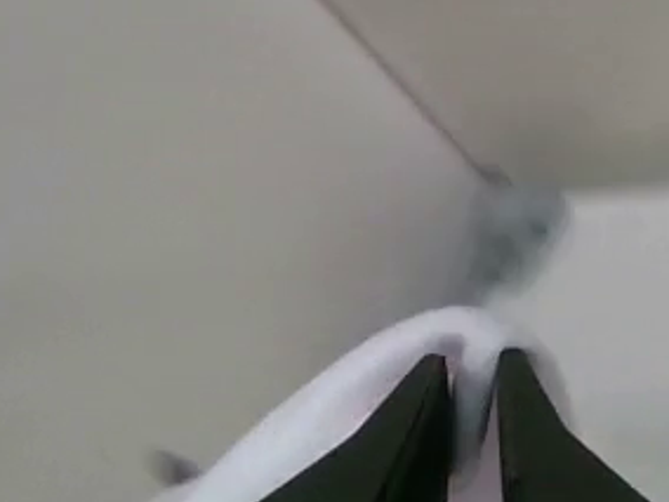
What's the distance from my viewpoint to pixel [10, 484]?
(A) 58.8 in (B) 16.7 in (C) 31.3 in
(C) 31.3 in
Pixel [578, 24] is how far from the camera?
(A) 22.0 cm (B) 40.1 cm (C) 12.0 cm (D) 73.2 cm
(D) 73.2 cm
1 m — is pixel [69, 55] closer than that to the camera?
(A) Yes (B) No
(A) Yes
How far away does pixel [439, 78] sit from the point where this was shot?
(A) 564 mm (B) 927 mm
(B) 927 mm
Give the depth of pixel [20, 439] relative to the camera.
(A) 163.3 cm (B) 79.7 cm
(B) 79.7 cm
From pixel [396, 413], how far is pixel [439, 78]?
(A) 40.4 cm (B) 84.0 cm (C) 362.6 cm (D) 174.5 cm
(B) 84.0 cm
